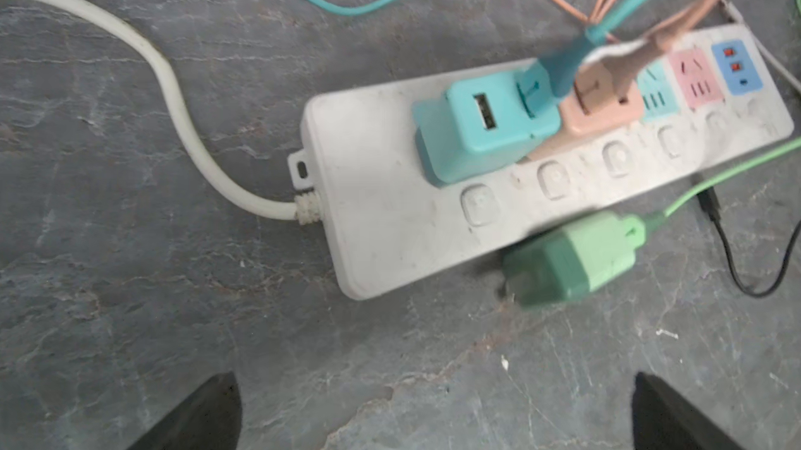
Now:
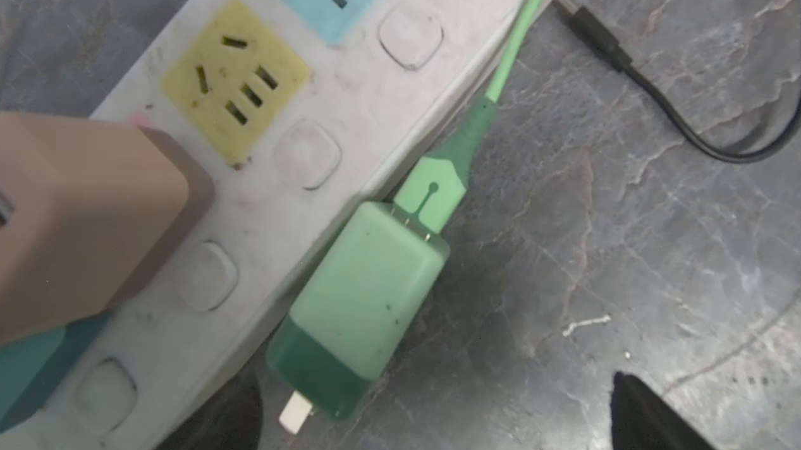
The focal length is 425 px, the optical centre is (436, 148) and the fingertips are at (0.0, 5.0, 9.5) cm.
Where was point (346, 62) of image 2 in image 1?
[643, 132]
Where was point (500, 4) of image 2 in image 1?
[705, 157]
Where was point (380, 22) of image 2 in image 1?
[662, 127]
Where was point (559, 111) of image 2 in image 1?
[681, 221]
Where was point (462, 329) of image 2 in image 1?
[610, 300]
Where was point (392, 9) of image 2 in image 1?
[667, 125]
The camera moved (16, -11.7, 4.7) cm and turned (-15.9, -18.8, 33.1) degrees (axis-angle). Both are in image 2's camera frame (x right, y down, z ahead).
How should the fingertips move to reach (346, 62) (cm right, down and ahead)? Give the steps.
In image 1: (643, 132)
Lens distortion: small
Corrected for the turn = (643, 132) rotated by (15.9, 18.8, -33.1) degrees = (781, -212)
Disparity in x = 781 - 346 = 435 px
Pixels from centre = 781 - 436 = 345 px
Depth = (focal length * move right - pixels from centre * move ahead) / disparity = (425 * 16 - 345 * 4.7) / 435 = (6800 - 1621.5) / 435 = 5178.5 / 435 = 11.9 cm
Right of the camera ~ -2.5 cm
Down from the camera ~ -2.2 cm
From the fingertips = (right, down, depth) - fingertips = (-2.5, -2.2, 11.9) - (0.0, 5.0, 9.5) = (-2.5, -7.2, 2.4) cm
If I closed now, would that point be between the fingertips? no
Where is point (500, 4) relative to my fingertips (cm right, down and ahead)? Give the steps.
In image 1: (705, 157)
Lens distortion: small
Corrected for the turn = (705, 157) rotated by (15.9, 18.8, -33.1) degrees = (898, -251)
Disparity in x = 898 - 500 = 398 px
Pixels from centre = 898 - 436 = 462 px
Depth = (focal length * move right - pixels from centre * move ahead) / disparity = (425 * 16 - 462 * 4.7) / 398 = (6800 - 2171.4) / 398 = 4628.6 / 398 = 11.6 cm
Right of the camera ~ 1.7 cm
Down from the camera ~ -3.7 cm
From the fingertips = (right, down, depth) - fingertips = (1.7, -3.7, 11.6) - (0.0, 5.0, 9.5) = (1.7, -8.7, 2.1) cm
If I closed now, would that point be between the fingertips? no
